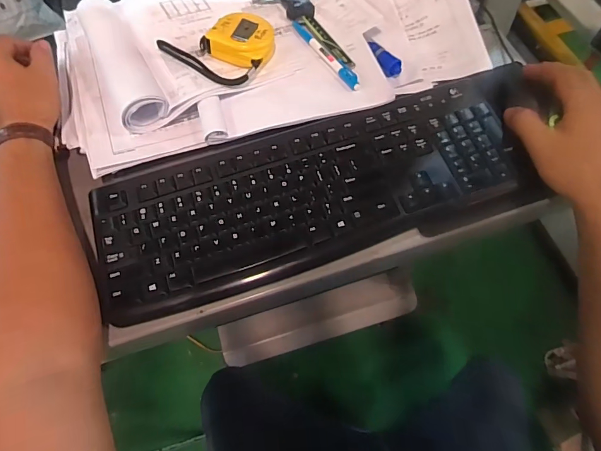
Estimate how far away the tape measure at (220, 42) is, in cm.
44.5
